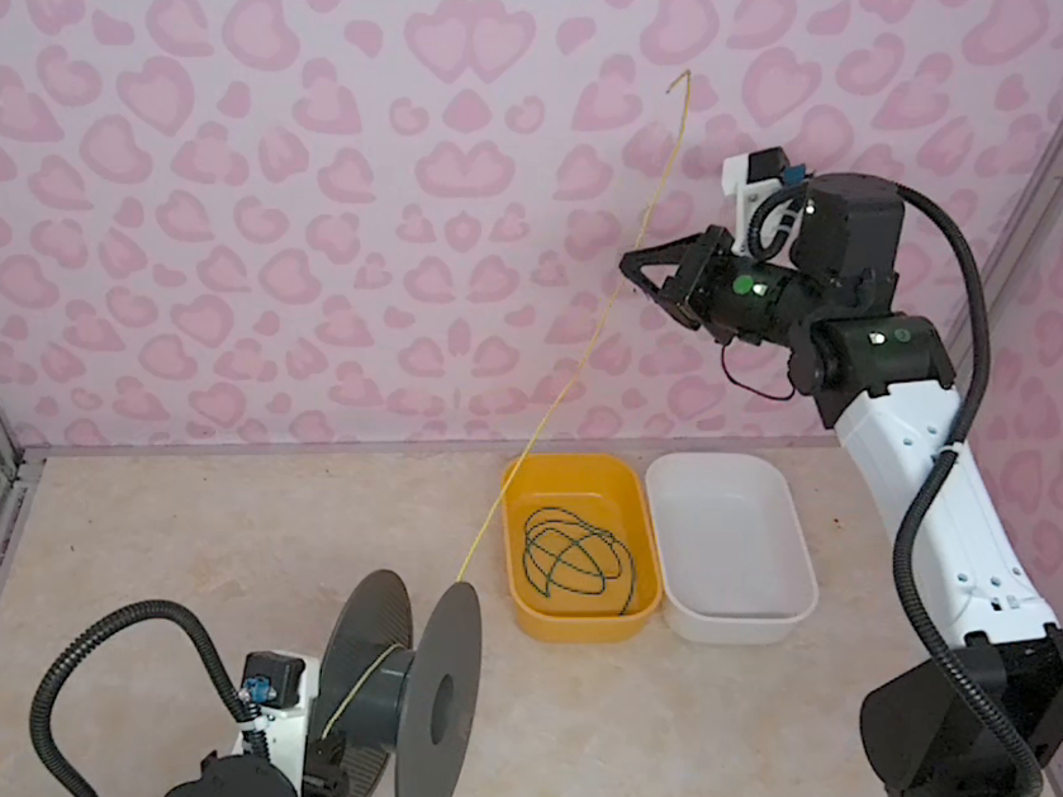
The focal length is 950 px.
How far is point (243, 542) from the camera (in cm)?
114.7
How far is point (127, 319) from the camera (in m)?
1.112
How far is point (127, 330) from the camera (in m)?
1.127
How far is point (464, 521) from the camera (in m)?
1.172
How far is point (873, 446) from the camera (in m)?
0.619
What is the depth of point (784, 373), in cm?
118.1
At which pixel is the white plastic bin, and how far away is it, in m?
(724, 520), 1.186 m
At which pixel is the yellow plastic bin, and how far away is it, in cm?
(582, 559), 111.8 cm
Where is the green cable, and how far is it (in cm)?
(566, 550), 110.8 cm
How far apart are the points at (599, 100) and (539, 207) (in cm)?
12.4
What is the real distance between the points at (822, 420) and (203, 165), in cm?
66.1
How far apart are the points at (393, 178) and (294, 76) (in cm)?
14.0
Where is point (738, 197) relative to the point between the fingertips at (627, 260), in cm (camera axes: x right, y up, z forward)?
7.0, 2.9, -7.4
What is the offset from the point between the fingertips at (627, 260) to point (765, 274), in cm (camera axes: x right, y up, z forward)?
8.2, -4.0, -10.3
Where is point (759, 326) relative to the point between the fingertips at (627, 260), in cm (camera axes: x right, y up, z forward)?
7.8, -7.9, -10.1
